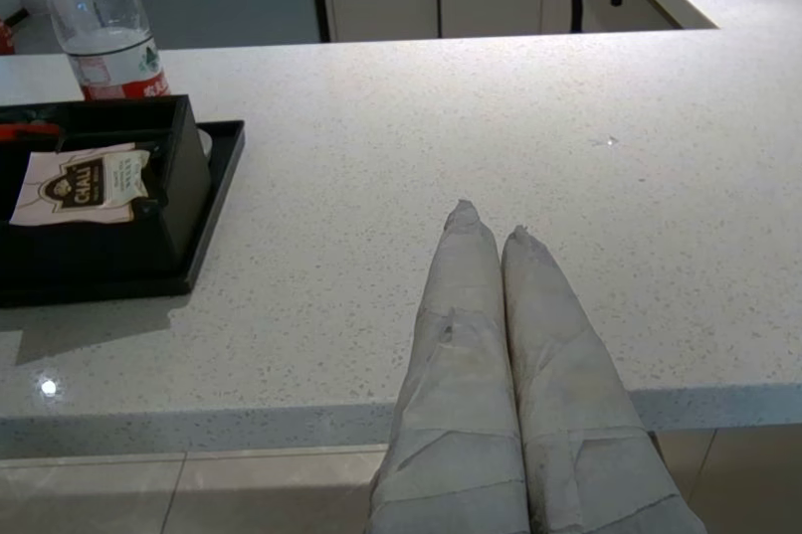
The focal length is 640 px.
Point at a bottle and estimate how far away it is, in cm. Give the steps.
Pixel: (94, 2)
Opposite edges: (54, 30), (140, 3)
Apparent size = √((140 - 54)² + (30 - 3)²) = 90 px
Actual size ≈ 6.6 cm
Depth = focal length · actual size / apparent size = 640 · 6.6 / 90 = 46.9 cm
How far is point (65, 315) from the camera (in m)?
0.407
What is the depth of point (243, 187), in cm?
51.6
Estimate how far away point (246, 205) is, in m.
0.497
